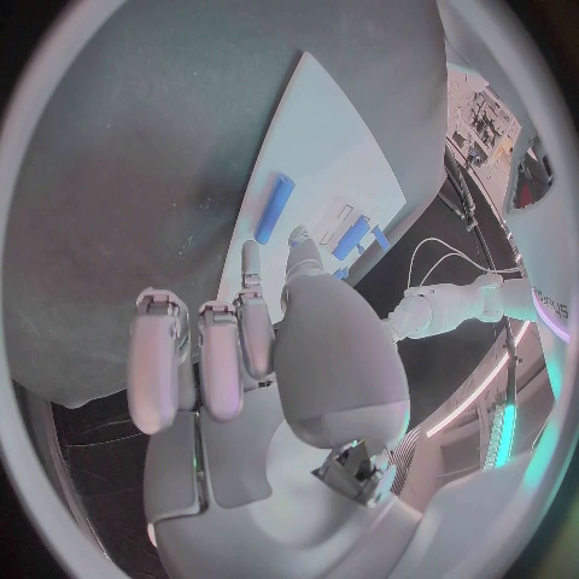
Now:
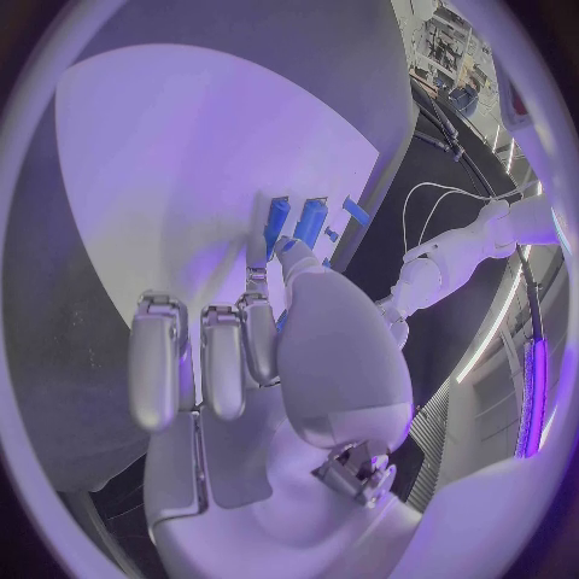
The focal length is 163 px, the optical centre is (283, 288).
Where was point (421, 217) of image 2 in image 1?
[427, 267]
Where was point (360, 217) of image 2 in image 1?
[381, 242]
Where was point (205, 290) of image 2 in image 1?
[286, 240]
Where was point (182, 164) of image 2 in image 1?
[323, 159]
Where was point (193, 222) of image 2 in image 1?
[309, 192]
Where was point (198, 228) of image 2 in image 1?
[309, 197]
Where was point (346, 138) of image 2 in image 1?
[390, 183]
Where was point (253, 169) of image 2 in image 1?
[344, 181]
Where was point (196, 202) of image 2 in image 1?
[317, 182]
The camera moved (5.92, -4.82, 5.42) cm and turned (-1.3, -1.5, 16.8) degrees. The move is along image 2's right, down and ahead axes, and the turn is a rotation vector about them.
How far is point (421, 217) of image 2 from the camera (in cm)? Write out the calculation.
Match in image 1: (427, 267)
Lens distortion: too large to triangulate
Estimated depth: about 49.9 cm
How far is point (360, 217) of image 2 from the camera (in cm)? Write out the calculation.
Match in image 1: (381, 242)
Lens distortion: too large to triangulate
Estimated depth: about 21.6 cm
